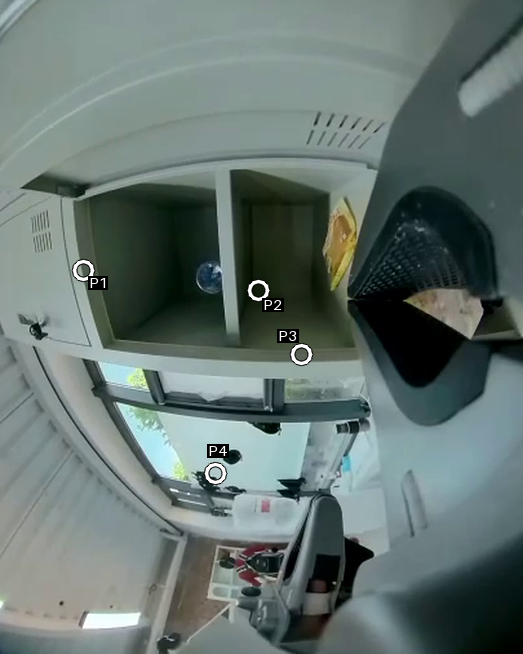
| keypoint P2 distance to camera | 63.9 cm |
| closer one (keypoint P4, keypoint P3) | keypoint P3 |
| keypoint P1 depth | 21.8 cm |
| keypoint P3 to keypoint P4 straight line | 228.9 cm |
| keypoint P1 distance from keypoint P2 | 49.5 cm |
